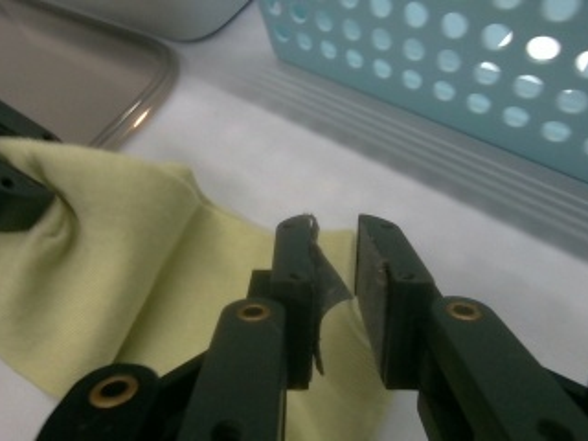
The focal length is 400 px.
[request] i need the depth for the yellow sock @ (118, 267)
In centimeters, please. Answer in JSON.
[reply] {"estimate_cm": 13.9}
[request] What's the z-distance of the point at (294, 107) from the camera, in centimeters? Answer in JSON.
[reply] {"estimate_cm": 20.8}
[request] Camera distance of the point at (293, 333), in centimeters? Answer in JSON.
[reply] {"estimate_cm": 7.4}
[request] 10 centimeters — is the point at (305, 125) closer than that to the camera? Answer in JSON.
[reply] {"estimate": false}
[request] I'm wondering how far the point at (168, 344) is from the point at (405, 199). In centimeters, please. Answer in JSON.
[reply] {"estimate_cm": 11.2}
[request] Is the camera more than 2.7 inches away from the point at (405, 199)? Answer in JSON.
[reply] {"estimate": true}
